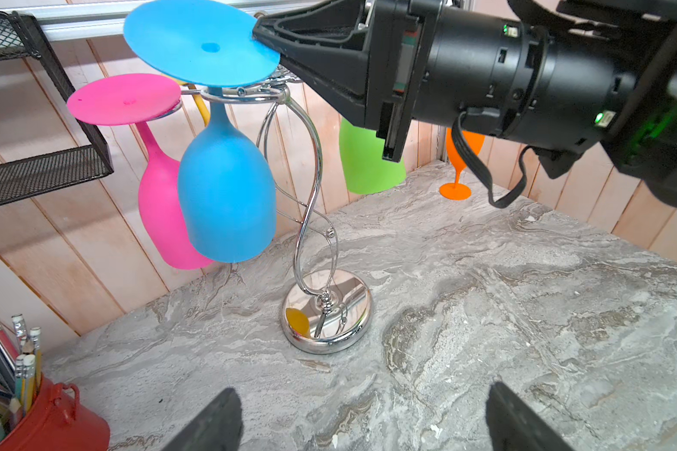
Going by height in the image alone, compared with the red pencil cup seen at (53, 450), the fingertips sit higher.
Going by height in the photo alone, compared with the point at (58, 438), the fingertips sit higher.
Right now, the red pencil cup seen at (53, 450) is 38.9 centimetres from the gripper tips.
